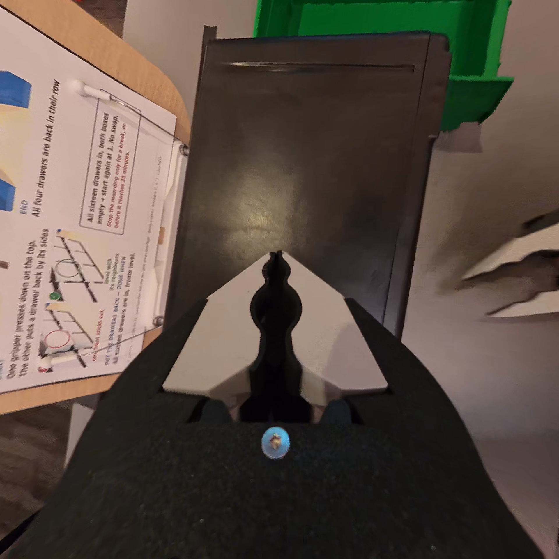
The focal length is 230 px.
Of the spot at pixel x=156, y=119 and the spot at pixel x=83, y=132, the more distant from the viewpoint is the spot at pixel x=156, y=119.
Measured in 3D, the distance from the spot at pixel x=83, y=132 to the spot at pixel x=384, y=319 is 28.8 cm.
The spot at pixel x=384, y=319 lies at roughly 14.3 cm from the camera.
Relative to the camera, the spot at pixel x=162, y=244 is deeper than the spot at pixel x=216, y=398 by 20.2 cm.
